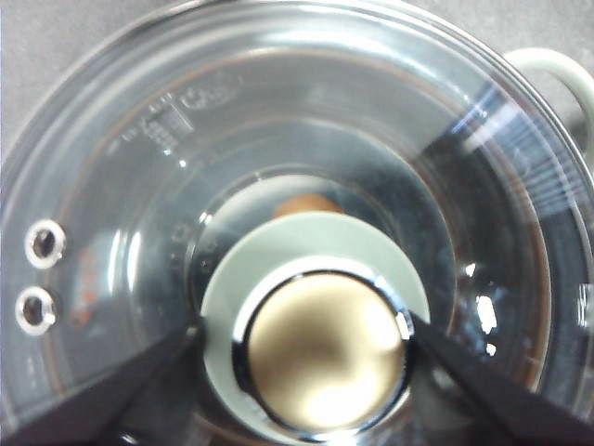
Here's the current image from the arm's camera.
<question>Determine the additional camera distance of pixel (548, 175) over the chrome-capped knob located at (320, 348). I need it in centimetres.</question>
<answer>7.1 cm</answer>
<question>What's the camera's distance to pixel (58, 413)? I need it in centimetres.</question>
<answer>7.5 cm</answer>
<question>In three-dimensional space, how far apart are pixel (286, 182) and the chrome-capped knob located at (320, 348)? I need it in centimetres.</question>
<answer>16.6 cm</answer>
<question>From this vantage point, how far off is pixel (507, 141)? I need it in centimetres.</question>
<answer>18.0 cm</answer>
